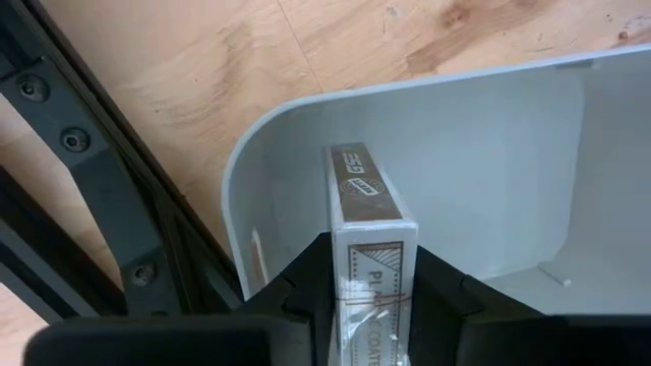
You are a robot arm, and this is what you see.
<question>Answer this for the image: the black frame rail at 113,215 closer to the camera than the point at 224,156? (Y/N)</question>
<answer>Y</answer>
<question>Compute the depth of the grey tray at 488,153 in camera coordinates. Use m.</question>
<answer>Roughly 0.173 metres from the viewpoint.</answer>
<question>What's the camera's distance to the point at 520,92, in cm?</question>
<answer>It's about 16.6 centimetres away.</answer>
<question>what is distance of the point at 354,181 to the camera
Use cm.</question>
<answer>Its depth is about 9.5 centimetres.</answer>
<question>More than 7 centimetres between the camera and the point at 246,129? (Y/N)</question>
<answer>Y</answer>
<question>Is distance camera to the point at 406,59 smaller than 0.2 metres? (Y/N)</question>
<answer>Y</answer>
